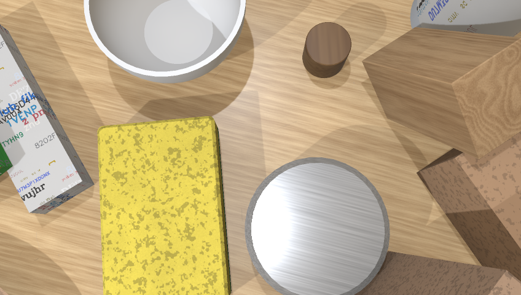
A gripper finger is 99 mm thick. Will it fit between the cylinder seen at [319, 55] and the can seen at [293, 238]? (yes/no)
no
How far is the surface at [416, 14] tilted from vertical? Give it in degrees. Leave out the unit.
1
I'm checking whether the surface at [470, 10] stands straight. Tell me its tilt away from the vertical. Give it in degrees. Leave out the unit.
0
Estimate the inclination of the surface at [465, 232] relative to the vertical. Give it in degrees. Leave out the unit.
0
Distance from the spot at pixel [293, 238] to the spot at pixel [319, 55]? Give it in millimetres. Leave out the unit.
116
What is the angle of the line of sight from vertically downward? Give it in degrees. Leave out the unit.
10
